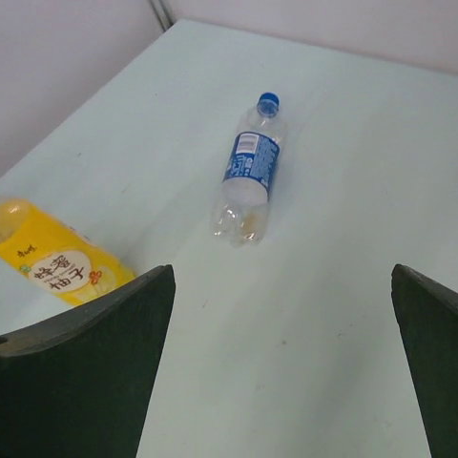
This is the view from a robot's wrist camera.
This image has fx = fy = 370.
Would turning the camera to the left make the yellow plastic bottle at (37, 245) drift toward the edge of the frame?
no
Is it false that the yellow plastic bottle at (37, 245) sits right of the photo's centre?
yes
